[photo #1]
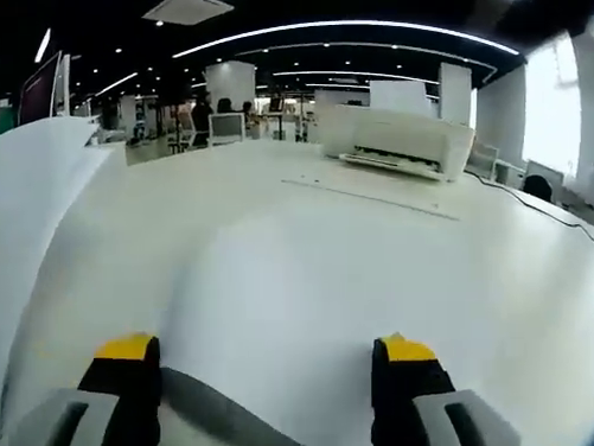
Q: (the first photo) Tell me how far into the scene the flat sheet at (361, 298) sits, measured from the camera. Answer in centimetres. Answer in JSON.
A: {"answer_cm": 16.0}
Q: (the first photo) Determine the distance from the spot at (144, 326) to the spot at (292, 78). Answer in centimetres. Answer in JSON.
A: {"answer_cm": 578.7}
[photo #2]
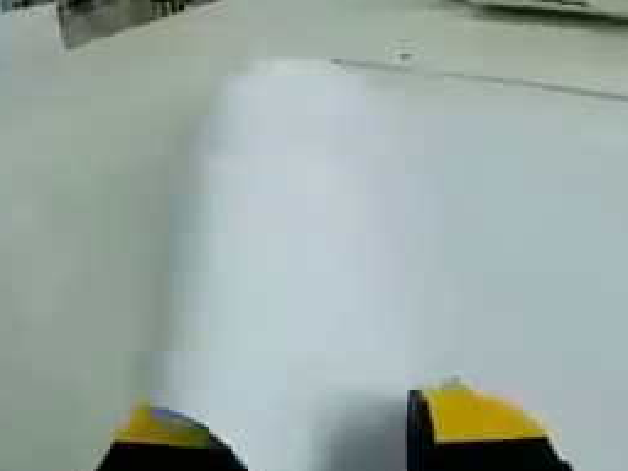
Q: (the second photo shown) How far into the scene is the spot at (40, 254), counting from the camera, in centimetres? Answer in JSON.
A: {"answer_cm": 21.3}
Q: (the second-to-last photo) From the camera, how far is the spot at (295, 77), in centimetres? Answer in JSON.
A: {"answer_cm": 489.6}
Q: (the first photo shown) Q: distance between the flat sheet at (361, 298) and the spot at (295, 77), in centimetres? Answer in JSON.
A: {"answer_cm": 575.7}
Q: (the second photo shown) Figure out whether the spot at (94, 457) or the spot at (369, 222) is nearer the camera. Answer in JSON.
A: {"answer": "spot at (94, 457)"}
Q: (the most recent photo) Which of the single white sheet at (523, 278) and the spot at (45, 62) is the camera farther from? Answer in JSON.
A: {"answer": "spot at (45, 62)"}
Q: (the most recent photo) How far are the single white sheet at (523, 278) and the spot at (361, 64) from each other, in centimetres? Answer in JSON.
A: {"answer_cm": 27.1}
